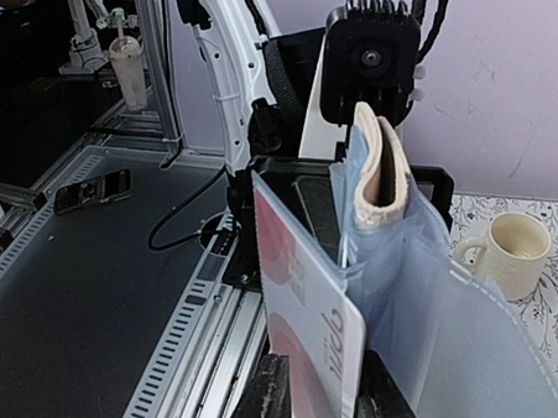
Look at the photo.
Q: Fingertips: closer than 0.84 cm to the red-pink card? Return a boolean.
A: false
